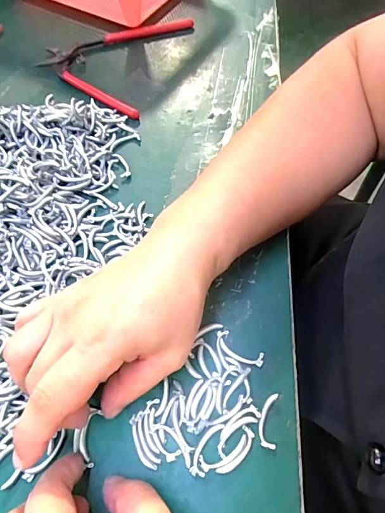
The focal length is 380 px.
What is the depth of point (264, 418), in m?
0.219
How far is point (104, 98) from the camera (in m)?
0.390
